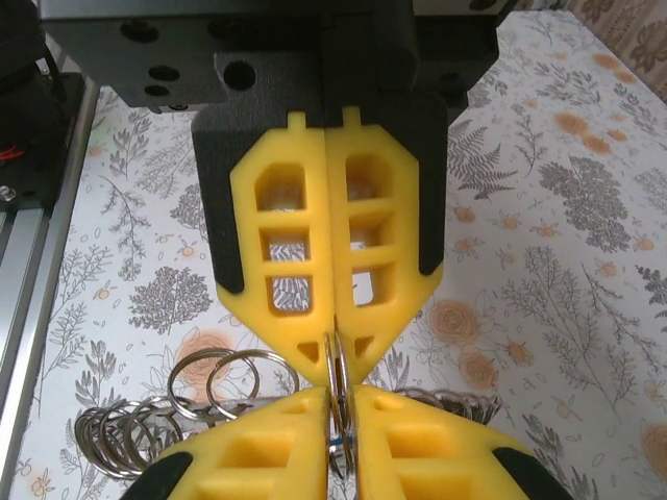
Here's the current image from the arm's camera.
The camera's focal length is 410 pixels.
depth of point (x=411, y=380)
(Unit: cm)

I'd estimate 29.8 cm.

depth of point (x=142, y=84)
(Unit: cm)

I'd estimate 9.4 cm.

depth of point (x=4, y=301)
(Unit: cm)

I'd estimate 31.1 cm.

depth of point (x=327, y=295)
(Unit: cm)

I'd estimate 9.2 cm.

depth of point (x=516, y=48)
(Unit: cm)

I'd estimate 58.6 cm.

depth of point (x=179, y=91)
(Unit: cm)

I'd estimate 10.0 cm.

